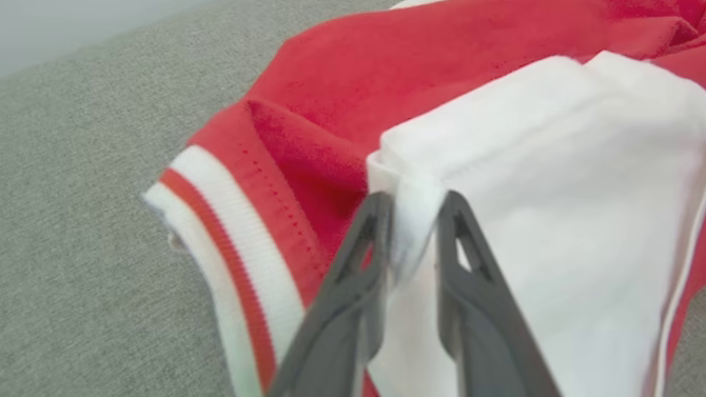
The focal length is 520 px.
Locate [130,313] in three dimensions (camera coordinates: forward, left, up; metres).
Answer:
(0.179, 0.072, -0.037)

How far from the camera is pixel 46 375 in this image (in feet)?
0.557

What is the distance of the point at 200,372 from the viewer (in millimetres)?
166

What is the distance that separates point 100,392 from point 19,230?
3.07 inches

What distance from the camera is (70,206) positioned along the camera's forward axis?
209 millimetres

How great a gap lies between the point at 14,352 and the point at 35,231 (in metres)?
0.048

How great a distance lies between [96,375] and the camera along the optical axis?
0.168 m

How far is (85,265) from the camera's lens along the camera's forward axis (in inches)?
7.52

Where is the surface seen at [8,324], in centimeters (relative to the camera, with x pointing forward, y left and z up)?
(18.1, 11.2, -4.1)

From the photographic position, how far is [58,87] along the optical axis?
0.866 ft

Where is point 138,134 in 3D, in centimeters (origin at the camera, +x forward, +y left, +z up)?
(23.0, 9.2, 2.8)

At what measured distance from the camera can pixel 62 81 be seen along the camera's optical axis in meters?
0.268

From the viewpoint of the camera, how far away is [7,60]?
0.449 m

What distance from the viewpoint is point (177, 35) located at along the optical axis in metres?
0.288
